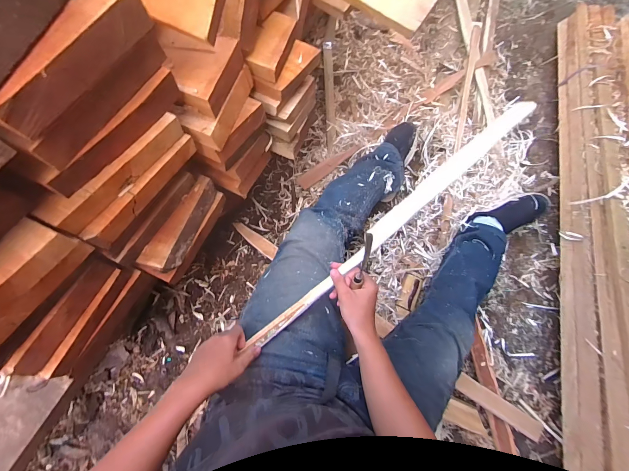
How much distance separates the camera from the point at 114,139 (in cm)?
38.6

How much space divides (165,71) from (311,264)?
39.5cm

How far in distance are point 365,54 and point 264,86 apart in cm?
73.5

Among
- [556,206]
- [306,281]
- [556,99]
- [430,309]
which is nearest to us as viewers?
[306,281]

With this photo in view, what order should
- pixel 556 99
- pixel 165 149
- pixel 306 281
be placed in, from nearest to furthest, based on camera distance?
pixel 165 149, pixel 306 281, pixel 556 99

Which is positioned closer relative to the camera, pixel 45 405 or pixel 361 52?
pixel 45 405

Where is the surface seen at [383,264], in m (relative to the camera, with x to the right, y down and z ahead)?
(0.206, 0.088, 0.900)

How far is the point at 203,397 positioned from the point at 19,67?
1.409 ft

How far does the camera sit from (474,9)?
131.6 cm

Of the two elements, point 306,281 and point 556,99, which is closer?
point 306,281

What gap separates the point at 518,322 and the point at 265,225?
778mm

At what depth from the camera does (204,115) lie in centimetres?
46.9

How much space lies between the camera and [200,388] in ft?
1.43

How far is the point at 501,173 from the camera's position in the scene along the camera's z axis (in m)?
1.02

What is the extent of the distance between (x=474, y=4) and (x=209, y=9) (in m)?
1.45

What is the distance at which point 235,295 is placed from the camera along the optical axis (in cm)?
82.4

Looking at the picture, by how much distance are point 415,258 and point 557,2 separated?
1247mm

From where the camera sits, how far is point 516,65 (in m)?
1.19

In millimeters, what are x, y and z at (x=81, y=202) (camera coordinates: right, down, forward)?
(-290, -41, 376)

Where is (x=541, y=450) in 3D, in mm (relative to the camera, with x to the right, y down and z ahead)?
(564, 534, 750)

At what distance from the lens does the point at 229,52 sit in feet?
1.50

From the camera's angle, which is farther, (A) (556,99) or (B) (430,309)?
(A) (556,99)

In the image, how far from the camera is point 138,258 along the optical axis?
20.56 inches
